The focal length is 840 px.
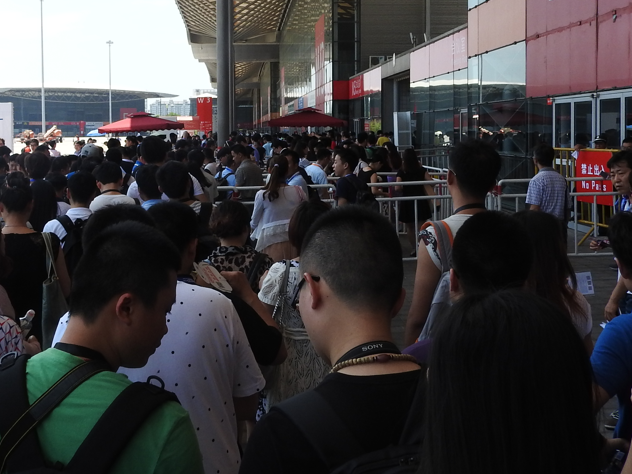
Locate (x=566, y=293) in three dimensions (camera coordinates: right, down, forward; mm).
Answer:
(948, 209, 3336)

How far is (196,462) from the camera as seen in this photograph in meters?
2.01

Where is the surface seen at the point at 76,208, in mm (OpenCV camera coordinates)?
(-1902, -226, 6585)

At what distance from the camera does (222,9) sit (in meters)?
23.6

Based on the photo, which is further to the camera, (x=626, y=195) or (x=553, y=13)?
(x=553, y=13)

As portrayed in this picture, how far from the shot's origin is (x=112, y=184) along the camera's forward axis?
7518 mm

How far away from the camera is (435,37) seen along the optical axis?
2847 cm

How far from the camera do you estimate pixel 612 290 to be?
32.9 feet

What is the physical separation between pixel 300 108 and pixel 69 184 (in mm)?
51967

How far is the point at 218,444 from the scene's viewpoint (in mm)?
3067

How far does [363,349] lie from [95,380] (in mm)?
660

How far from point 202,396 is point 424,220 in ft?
37.1

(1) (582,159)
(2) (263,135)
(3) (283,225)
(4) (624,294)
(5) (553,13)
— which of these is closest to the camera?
(4) (624,294)

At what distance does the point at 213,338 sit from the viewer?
307 cm

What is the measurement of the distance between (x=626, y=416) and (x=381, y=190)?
11820 millimetres

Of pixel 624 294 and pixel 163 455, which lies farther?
pixel 624 294

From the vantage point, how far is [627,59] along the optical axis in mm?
13420

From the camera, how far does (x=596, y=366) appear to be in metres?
2.85

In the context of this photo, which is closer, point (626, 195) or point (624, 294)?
point (624, 294)

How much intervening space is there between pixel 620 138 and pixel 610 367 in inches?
472

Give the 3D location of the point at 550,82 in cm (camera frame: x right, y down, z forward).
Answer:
(461, -308, 1683)

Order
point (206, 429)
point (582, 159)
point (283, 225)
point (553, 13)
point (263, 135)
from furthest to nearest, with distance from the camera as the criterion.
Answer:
point (263, 135)
point (553, 13)
point (582, 159)
point (283, 225)
point (206, 429)

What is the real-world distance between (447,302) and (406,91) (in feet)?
112
